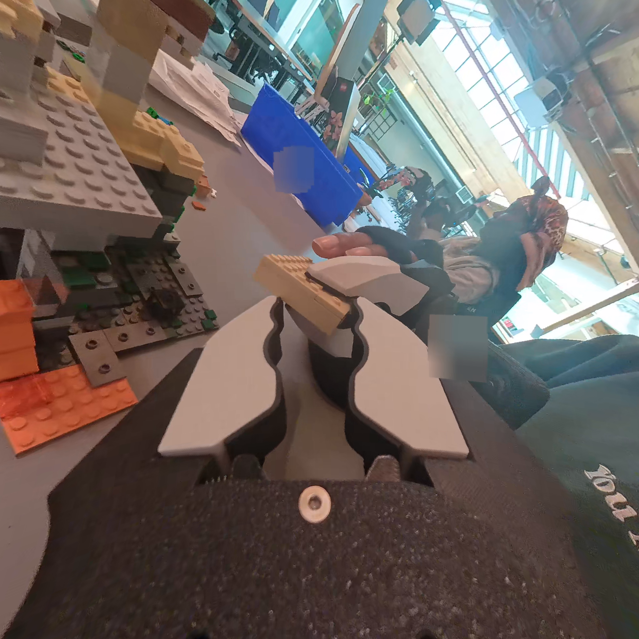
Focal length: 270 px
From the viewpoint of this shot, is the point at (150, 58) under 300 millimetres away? Yes.
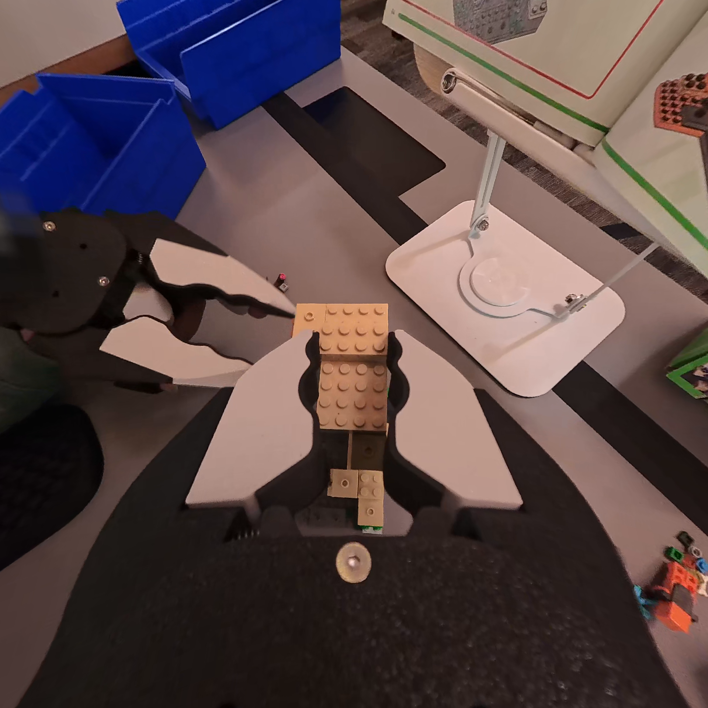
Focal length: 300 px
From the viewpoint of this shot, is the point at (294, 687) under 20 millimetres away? No.
